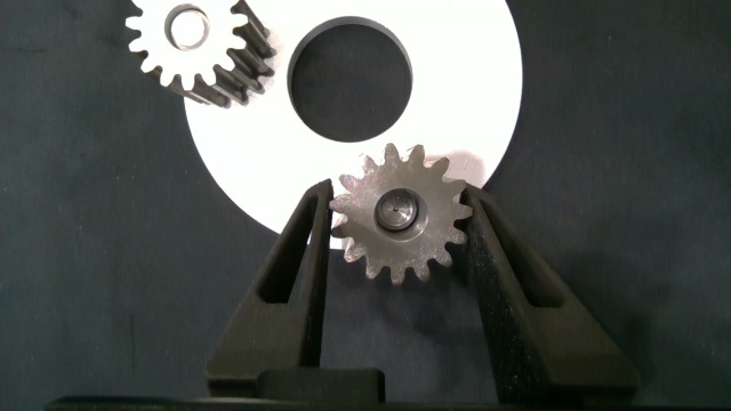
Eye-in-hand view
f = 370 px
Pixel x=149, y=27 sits 12.2 cm from the camera.
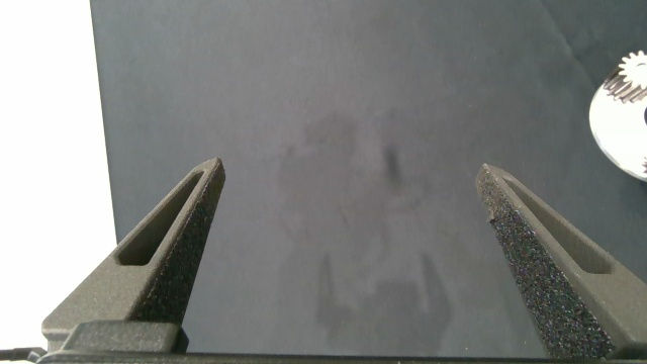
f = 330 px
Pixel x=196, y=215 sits 9.7 cm from the camera.
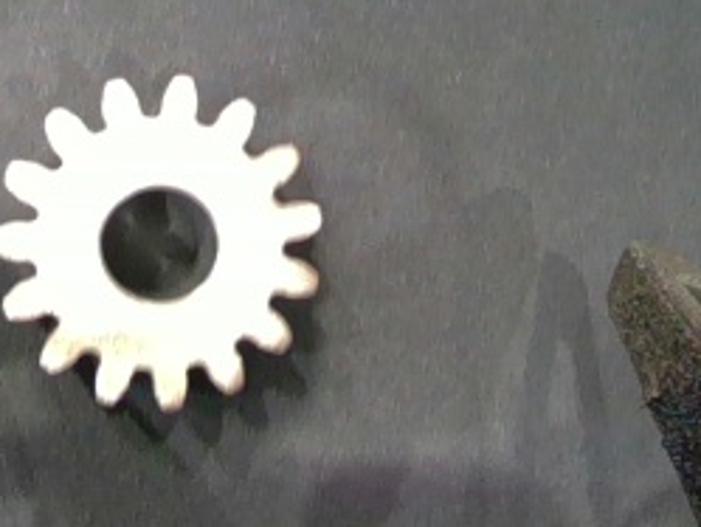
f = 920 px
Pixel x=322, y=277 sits 14.7 cm from the camera.
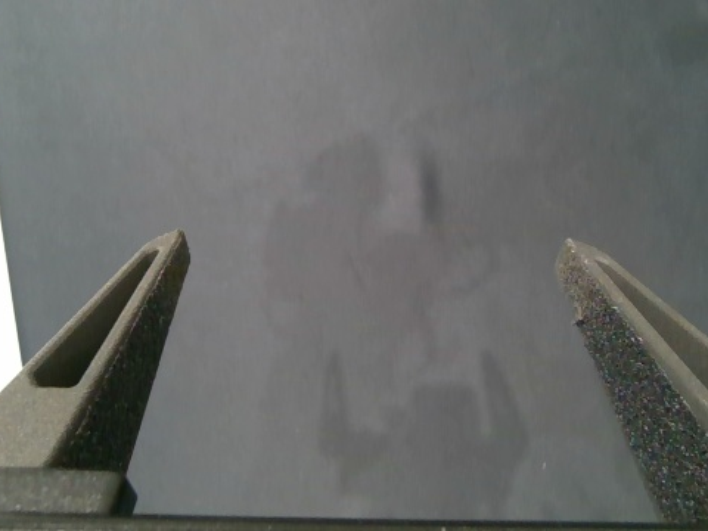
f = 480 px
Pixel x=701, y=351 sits 9.2 cm from the camera.
